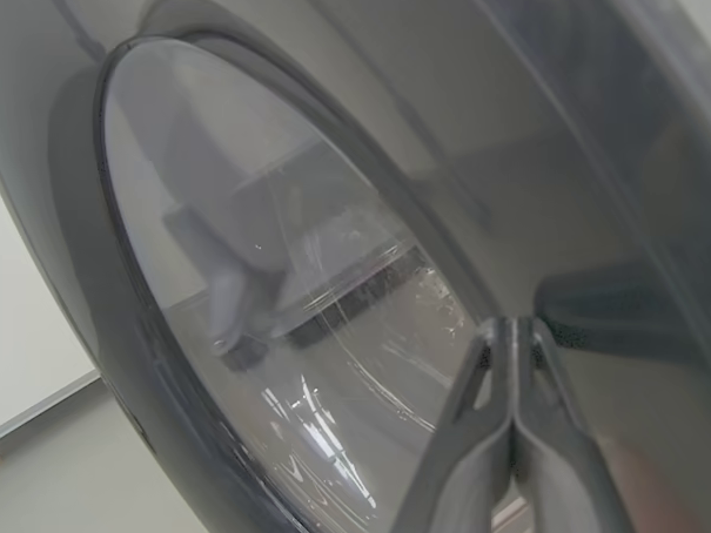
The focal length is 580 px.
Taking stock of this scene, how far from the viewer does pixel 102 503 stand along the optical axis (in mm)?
874

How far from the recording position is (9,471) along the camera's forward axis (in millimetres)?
981

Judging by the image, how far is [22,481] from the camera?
37.53 inches

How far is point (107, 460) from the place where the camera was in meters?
0.956
